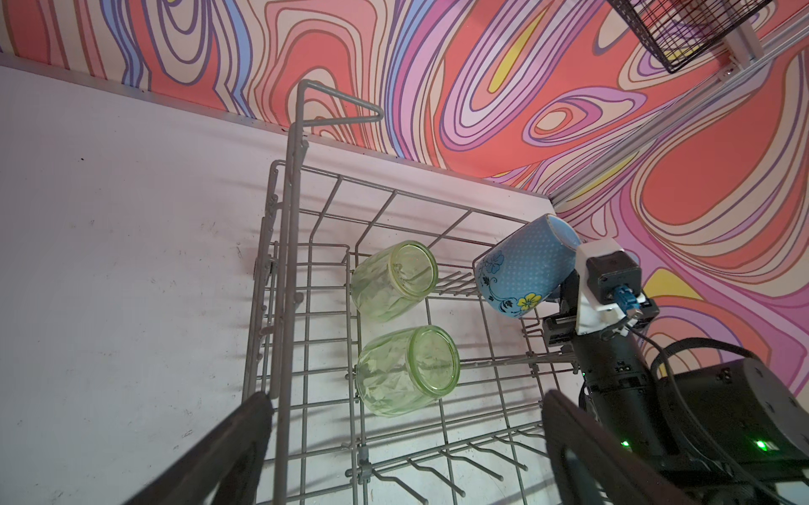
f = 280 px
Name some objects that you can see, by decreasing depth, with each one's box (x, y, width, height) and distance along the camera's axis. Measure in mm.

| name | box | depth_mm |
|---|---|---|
| green glass jar | [351, 241, 87, 81] | 294 |
| green glass jar | [355, 325, 105, 92] | 264 |

